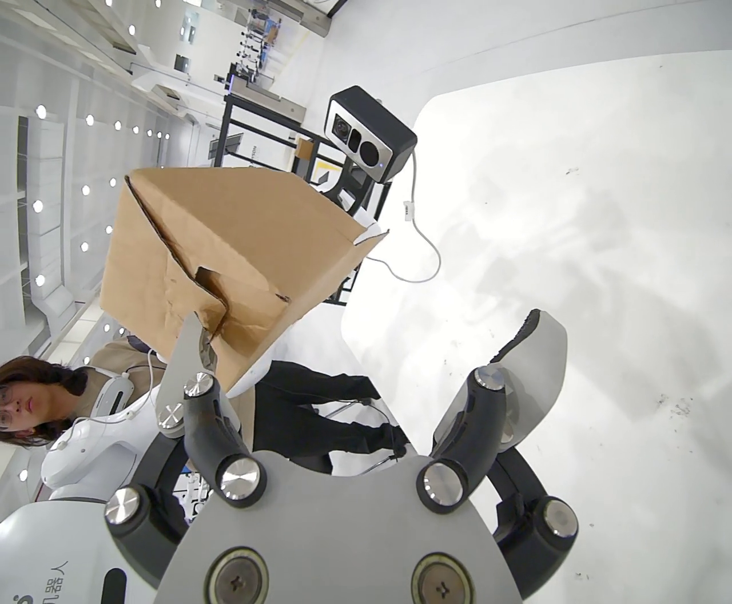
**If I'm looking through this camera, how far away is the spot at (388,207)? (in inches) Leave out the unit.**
25.5

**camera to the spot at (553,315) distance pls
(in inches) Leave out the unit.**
12.1

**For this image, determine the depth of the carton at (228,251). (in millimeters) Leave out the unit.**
119

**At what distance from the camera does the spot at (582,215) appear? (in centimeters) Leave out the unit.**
29.0

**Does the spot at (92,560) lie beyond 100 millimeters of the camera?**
yes

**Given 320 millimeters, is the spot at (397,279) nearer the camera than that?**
no

